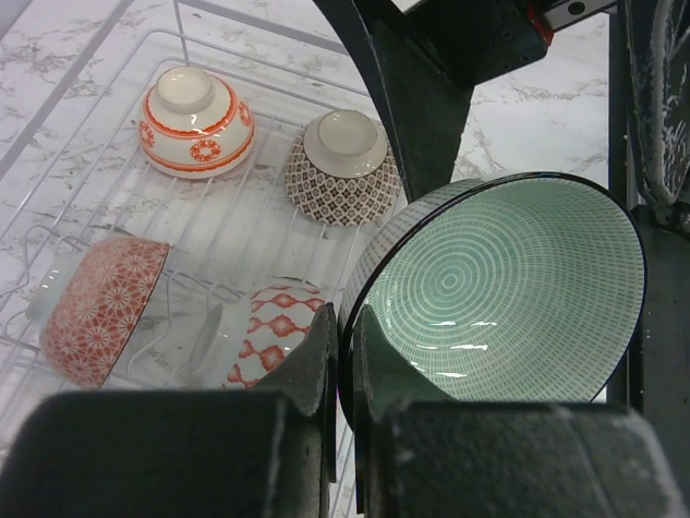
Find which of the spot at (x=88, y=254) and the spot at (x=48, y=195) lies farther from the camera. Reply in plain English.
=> Looking at the spot at (x=88, y=254) and the spot at (x=48, y=195), the one further back is the spot at (x=48, y=195).
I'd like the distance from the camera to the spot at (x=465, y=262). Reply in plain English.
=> Measured from the camera, the spot at (x=465, y=262) is 164 mm away.
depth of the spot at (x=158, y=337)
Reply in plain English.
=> The distance from the camera to the spot at (x=158, y=337) comes out to 374 mm.
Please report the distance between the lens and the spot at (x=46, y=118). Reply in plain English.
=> The distance between the lens and the spot at (x=46, y=118) is 441 mm.
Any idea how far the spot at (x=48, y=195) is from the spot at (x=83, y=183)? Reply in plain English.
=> The actual distance between the spot at (x=48, y=195) and the spot at (x=83, y=183) is close to 33 mm.
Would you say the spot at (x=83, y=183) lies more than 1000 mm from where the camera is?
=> no
